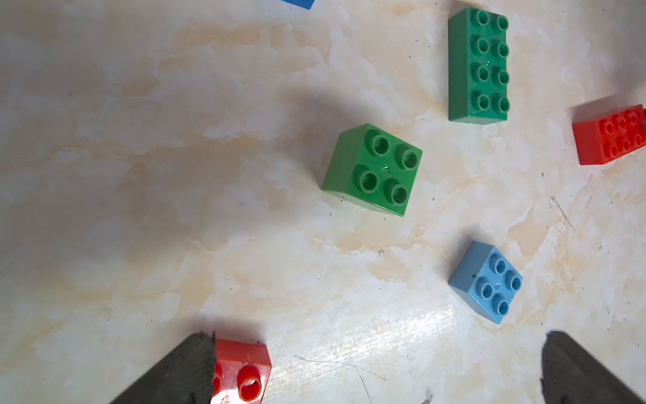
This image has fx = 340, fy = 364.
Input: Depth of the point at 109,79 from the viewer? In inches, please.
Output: approximately 6.1 in
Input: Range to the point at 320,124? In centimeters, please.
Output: approximately 18.2 cm
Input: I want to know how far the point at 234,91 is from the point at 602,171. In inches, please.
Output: approximately 11.2 in
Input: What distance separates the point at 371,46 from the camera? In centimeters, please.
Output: approximately 18.8 cm
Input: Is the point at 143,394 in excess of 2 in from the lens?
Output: yep
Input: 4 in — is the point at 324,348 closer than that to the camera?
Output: nope
